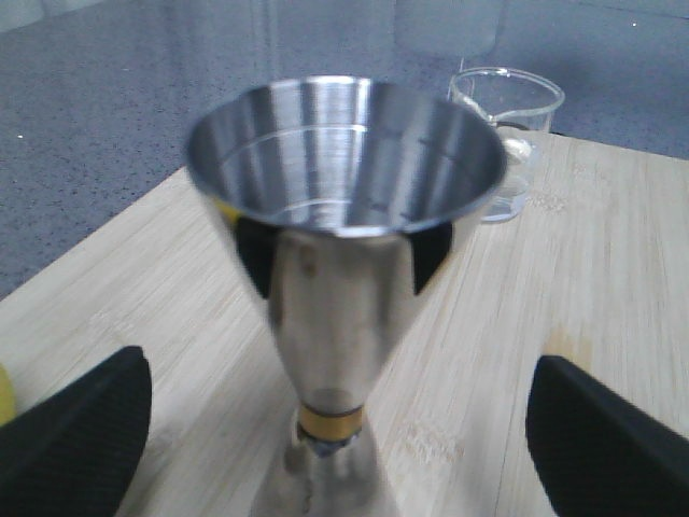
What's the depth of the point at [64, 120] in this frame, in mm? 370
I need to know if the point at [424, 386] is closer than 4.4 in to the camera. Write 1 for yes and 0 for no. 0
